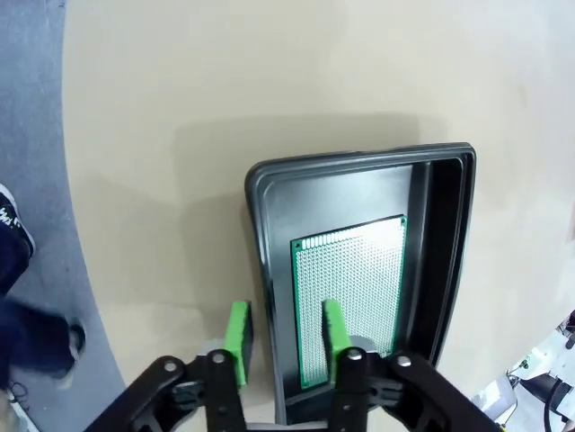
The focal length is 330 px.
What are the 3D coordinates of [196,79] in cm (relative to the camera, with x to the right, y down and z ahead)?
(-4.1, -6.3, 13.1)

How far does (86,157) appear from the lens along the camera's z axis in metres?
0.124

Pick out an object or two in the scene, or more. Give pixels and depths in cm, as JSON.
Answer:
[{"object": "BCB", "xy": [349, 283], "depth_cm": 20.0}]

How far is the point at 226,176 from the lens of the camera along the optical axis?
0.497 feet

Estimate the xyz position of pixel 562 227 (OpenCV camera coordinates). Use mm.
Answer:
(382, 10, 331)

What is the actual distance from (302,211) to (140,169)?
0.278 ft

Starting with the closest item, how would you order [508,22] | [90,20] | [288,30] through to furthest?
[90,20] → [288,30] → [508,22]

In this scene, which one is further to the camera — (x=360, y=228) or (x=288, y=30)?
(x=360, y=228)

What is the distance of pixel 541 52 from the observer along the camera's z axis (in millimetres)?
216

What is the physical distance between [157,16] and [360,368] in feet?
0.542

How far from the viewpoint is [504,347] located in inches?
14.14

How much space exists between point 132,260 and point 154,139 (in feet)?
0.198

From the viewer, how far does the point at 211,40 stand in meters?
0.128

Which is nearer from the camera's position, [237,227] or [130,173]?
[130,173]

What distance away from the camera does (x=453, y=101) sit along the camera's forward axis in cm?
18.8

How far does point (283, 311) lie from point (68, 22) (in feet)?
0.629

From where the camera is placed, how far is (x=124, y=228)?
0.141 meters

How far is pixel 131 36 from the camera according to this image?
114 mm
